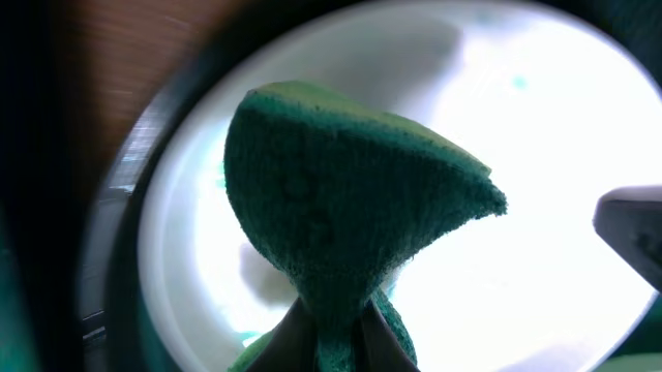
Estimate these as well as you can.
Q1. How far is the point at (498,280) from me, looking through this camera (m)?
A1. 0.149

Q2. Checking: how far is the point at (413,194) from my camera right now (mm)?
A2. 73

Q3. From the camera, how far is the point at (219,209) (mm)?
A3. 121

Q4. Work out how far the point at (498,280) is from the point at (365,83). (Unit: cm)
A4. 10.5

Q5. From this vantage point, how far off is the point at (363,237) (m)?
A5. 0.072

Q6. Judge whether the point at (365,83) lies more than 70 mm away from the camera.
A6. yes

